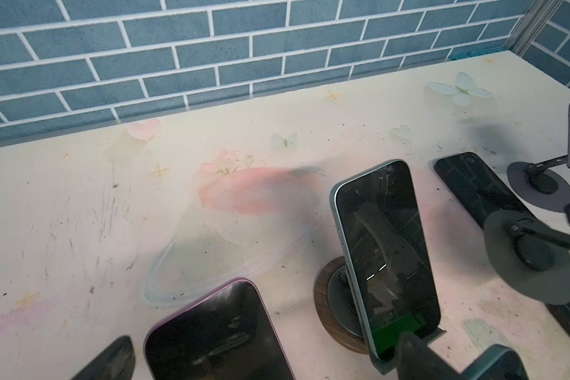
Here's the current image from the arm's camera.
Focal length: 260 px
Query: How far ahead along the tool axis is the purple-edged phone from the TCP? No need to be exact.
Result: About 38 mm.
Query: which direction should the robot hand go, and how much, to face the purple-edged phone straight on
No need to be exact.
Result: Left 27 mm; down 60 mm.
